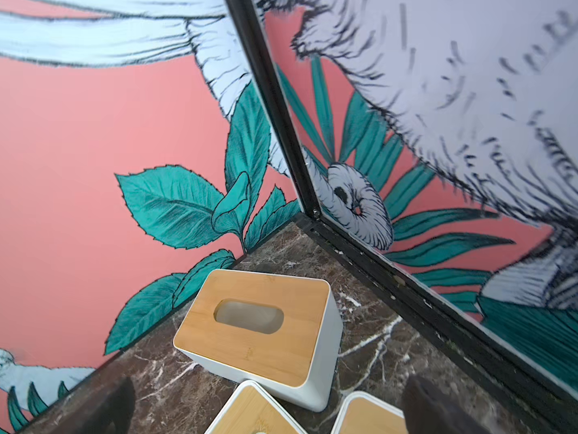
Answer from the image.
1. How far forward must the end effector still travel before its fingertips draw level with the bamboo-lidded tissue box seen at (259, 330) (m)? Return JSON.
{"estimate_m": 0.200}
